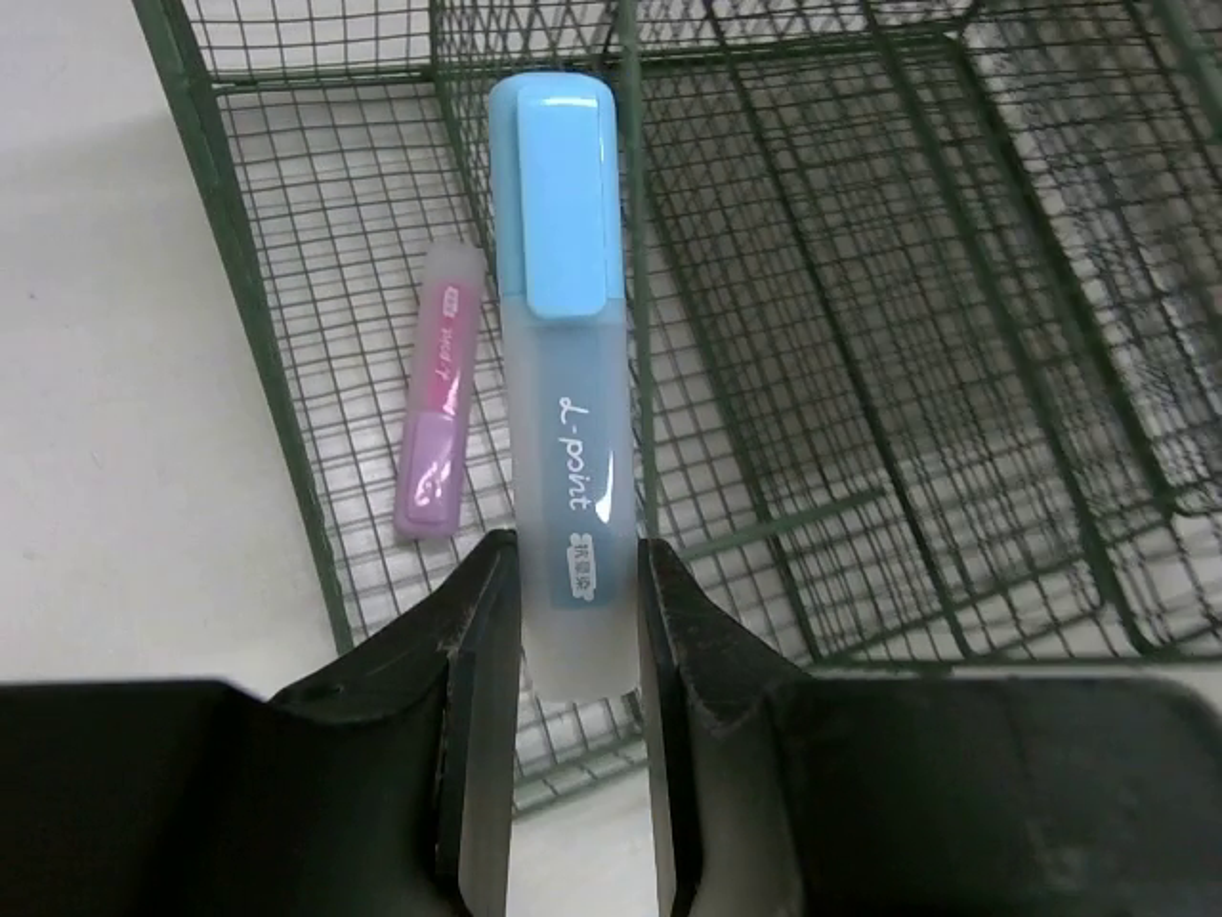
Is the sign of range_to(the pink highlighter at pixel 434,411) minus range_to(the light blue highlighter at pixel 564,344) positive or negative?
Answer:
positive
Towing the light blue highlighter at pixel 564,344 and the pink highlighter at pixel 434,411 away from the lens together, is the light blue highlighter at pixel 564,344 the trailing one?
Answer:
yes
